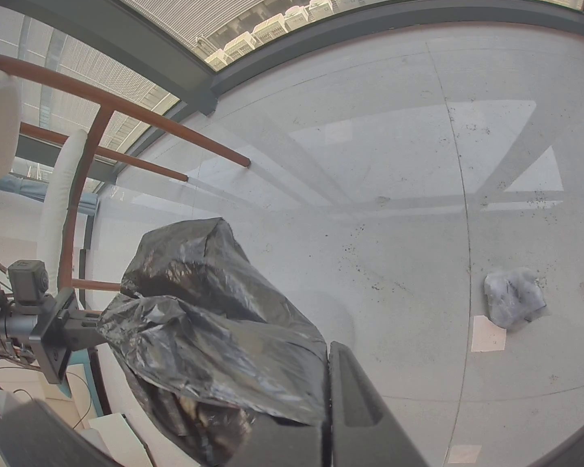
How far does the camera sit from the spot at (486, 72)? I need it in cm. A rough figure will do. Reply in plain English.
The spot at (486, 72) lies at roughly 25 cm from the camera.
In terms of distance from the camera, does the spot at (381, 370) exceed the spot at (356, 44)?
no
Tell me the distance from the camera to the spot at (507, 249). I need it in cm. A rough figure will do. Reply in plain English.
In camera coordinates, the spot at (507, 249) has a depth of 23 cm.
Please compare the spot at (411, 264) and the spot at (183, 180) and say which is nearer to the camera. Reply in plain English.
Depth-wise, of the spot at (411, 264) and the spot at (183, 180), the nearer is the spot at (411, 264).
